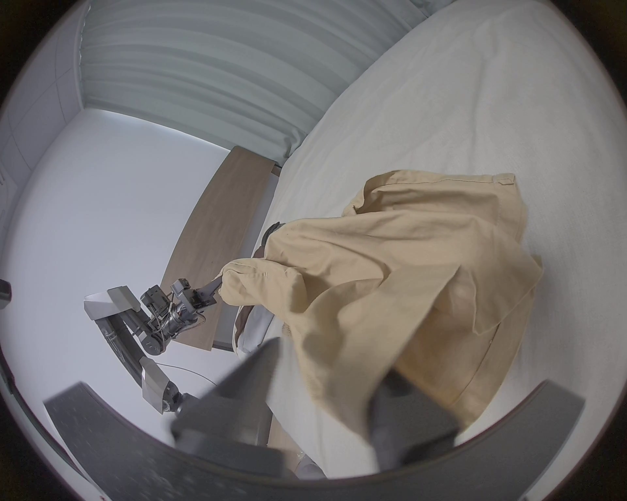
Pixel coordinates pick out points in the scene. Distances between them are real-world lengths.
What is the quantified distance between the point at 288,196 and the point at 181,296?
64.3cm

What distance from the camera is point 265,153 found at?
1249 mm

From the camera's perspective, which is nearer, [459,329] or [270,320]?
[459,329]

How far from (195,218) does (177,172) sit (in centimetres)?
47.8

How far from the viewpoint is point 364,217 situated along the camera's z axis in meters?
0.14

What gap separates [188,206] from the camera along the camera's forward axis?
101.3 centimetres

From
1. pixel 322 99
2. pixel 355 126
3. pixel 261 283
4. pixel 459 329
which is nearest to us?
pixel 459 329

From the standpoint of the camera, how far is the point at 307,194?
569 mm

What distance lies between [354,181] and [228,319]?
987 millimetres

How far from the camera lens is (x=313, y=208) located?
482 mm

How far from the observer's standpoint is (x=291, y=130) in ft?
3.66

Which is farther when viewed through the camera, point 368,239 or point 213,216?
point 213,216

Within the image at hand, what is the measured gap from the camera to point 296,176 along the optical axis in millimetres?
829

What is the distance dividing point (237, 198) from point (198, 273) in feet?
1.93

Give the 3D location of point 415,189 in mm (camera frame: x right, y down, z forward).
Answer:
(110, -66, 157)

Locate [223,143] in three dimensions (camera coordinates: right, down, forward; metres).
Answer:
(-0.752, -0.908, 1.181)

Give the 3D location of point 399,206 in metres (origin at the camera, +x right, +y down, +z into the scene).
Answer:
(0.106, -0.054, 0.190)

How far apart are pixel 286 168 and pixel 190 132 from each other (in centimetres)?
93.8

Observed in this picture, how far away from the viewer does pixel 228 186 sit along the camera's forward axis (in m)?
1.12

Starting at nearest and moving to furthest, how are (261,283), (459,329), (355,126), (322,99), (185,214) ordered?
(459,329) < (261,283) < (355,126) < (322,99) < (185,214)

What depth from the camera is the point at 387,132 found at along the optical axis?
290 millimetres

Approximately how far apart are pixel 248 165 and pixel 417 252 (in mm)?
1455

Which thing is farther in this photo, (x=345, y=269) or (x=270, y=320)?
(x=270, y=320)
